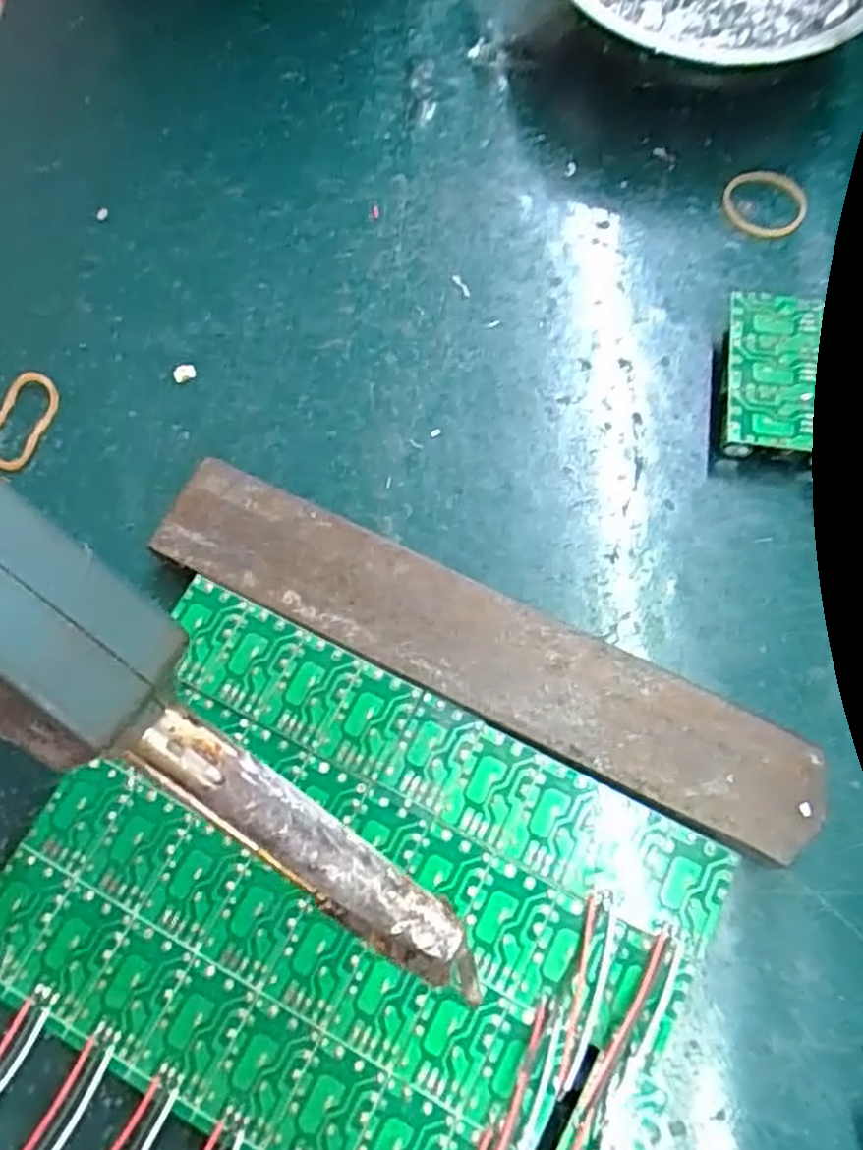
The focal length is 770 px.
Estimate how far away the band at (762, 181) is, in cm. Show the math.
Opposite edges: (720, 205), (807, 205)
True span ≈ 3.1 cm
Span in the image = 807 - 720 = 87 px
Distance from the camera = focal length · true span / span in the image = 770 · 3.1 / 87 = 27.4 cm
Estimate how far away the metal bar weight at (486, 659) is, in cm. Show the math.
Opposite edges: (178, 497), (823, 821)
True span ≈ 21.0 cm
Span in the image = √((823 - 178)² + (821 - 497)²) = 722 px
Distance from the camera = focal length · true span / span in the image = 770 · 21.0 / 722 = 22.4 cm
